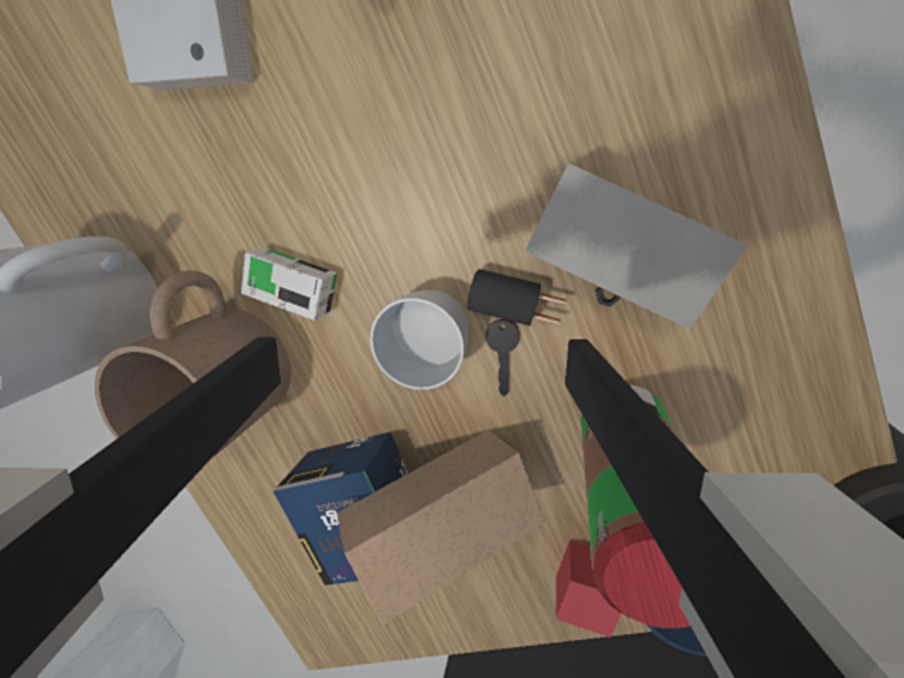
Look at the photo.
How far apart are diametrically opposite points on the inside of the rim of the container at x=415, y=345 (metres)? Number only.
0.055
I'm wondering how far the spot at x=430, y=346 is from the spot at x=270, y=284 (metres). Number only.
0.112
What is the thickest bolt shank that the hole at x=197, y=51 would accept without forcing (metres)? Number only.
0.009
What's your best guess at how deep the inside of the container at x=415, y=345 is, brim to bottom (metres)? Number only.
0.030
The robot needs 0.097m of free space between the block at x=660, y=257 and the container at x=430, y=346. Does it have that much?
nope
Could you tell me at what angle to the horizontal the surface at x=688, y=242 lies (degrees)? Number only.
0
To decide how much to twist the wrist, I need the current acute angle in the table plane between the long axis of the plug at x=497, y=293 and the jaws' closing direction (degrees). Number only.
11
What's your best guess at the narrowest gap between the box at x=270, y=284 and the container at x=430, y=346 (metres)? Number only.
0.044
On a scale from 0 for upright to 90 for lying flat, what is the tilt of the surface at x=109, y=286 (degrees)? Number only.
2
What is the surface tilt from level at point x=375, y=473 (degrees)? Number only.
89
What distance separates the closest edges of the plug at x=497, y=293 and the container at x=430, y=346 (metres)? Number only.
0.006
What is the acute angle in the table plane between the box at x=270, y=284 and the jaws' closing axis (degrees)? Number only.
16
